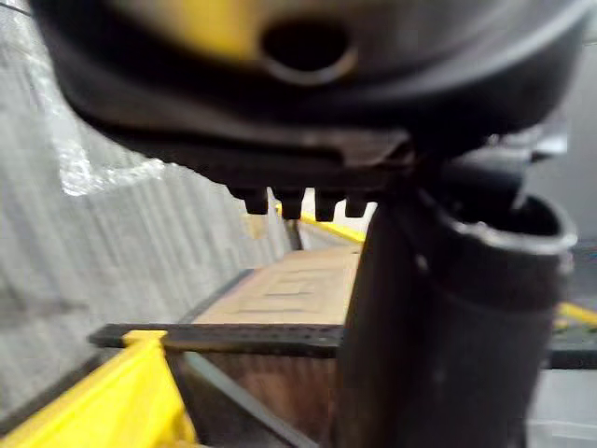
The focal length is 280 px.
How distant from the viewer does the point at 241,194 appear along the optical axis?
0.084m

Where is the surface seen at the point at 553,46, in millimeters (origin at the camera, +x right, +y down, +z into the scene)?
(35, -27, 39)

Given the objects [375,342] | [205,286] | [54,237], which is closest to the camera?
[375,342]

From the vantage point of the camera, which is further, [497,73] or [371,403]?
[371,403]

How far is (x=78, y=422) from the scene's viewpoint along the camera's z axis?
42.4 centimetres

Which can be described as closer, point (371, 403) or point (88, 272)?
point (371, 403)

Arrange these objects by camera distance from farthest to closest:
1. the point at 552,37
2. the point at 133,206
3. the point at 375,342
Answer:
the point at 133,206 → the point at 375,342 → the point at 552,37

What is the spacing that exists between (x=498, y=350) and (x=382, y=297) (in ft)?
0.073

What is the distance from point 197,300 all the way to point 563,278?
1.039 metres

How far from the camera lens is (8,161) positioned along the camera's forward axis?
1.768ft

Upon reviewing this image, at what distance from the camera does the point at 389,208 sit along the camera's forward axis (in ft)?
0.202

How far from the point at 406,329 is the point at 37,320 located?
0.788 metres

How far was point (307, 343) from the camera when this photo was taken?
1.434ft

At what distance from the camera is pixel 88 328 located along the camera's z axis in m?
0.654

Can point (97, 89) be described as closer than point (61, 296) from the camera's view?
Yes

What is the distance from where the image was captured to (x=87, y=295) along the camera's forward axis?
0.658m

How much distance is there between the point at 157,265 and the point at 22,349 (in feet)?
1.143

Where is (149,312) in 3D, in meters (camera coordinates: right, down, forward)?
(-0.466, 0.214, 0.806)

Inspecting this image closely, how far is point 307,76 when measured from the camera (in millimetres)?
44

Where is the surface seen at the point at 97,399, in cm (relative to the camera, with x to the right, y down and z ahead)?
(-35.0, 26.5, 45.3)

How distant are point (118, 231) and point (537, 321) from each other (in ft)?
2.920

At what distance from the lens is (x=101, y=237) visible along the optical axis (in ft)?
2.297

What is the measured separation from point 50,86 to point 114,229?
0.343 m
